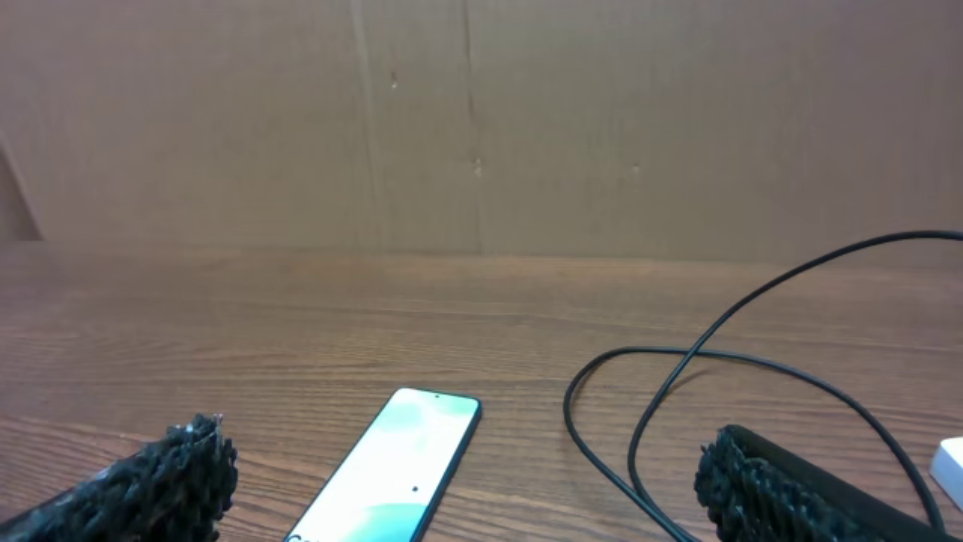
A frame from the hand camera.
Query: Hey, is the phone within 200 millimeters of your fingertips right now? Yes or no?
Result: no
